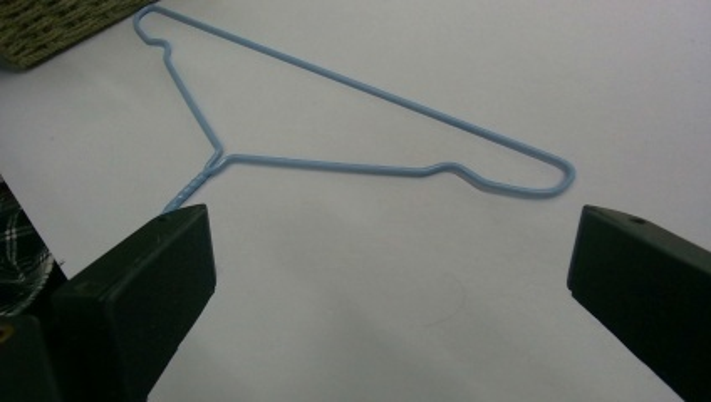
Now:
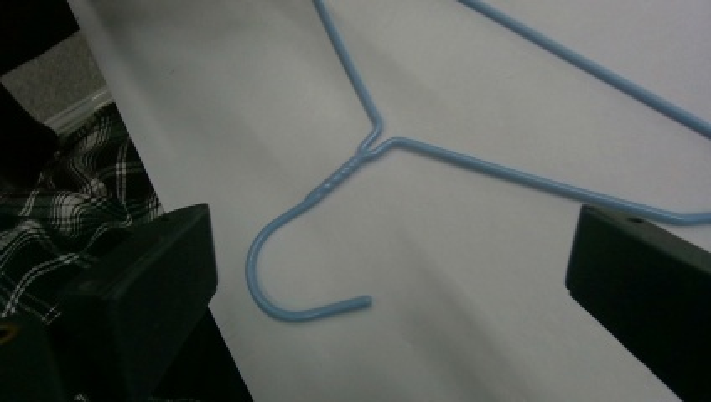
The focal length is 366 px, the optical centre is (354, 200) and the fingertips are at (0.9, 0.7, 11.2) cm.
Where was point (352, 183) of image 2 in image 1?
[201, 193]
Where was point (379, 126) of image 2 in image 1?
[220, 149]
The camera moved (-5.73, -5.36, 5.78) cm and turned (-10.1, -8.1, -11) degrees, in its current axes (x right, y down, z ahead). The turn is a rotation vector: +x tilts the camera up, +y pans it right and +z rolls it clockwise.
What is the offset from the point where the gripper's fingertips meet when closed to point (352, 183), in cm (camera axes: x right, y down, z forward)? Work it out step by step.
In image 1: (201, 193)
Lens distortion: small
Without the rotation = (201, 193) rotated by (10.1, 8.1, 11) degrees = (266, 106)
Shift in x = 266 − 352 = -86 px
Pixels from centre = 266 − 354 = -88 px
Depth = (focal length × move right − pixels from centre × move ahead) / shift = (366 × (-5.73) − (-88) × 5.78) / (-86) = (-2097.18 − (-508.64)) / (-86) = -1588.54 / (-86) = 18.5 cm
Right of the camera = (x − centre x) × depth / focal length = (352 − 354) × 18.5 / 366 = -0.1 cm
Down from the camera = (y − centre y) × depth / focal length = (183 − 200) × 18.5 / 366 = -0.9 cm
From the fingertips = (right, down, depth) − fingertips = (-0.1, -0.9, 18.5) − (0.9, 0.7, 11.2) = (-1.0, -1.6, 7.3) cm
Between the fingers? no
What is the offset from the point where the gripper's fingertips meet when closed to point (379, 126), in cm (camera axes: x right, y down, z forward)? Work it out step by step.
In image 1: (220, 149)
Lens distortion: small
Without the rotation = (220, 149) rotated by (10.1, 8.1, 11) degrees = (290, 64)
Shift in x = 290 − 379 = -89 px
Pixels from centre = 290 − 354 = -64 px
Depth = (focal length × move right − pixels from centre × move ahead) / shift = (366 × (-5.73) − (-64) × 5.78) / (-89) = (-2097.18 − (-369.92)) / (-89) = -1727.26 / (-89) = 19.4 cm
Right of the camera = (x − centre x) × depth / focal length = (379 − 354) × 19.4 / 366 = 1.3 cm
Down from the camera = (y − centre y) × depth / focal length = (126 − 200) × 19.4 / 366 = -3.9 cm
From the fingertips = (right, down, depth) − fingertips = (1.3, -3.9, 19.4) − (0.9, 0.7, 11.2) = (0.4, -4.6, 8.2) cm
Between the fingers? no
